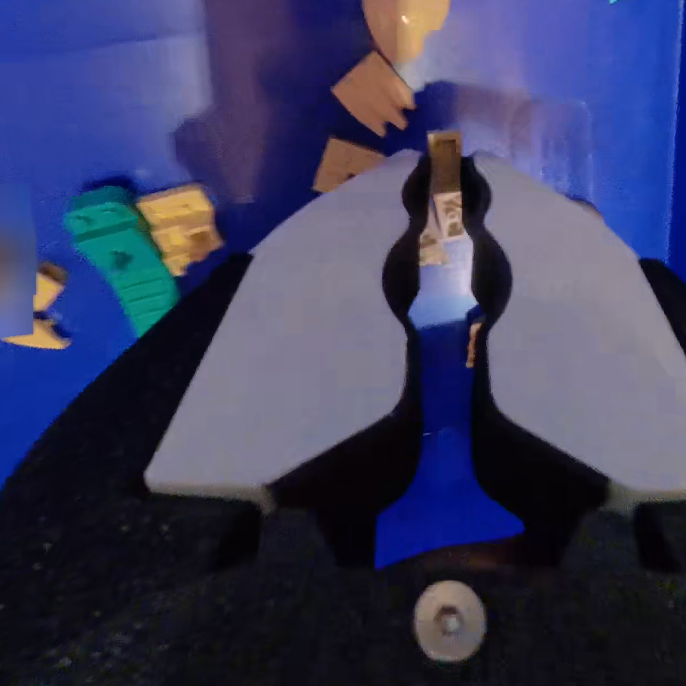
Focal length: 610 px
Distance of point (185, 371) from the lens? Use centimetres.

8.3 cm

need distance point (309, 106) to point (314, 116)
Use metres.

0.003 m

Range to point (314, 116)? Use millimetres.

160 mm

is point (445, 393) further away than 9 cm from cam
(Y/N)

Y

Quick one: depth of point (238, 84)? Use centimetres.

15.5 cm

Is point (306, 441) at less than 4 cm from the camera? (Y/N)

N

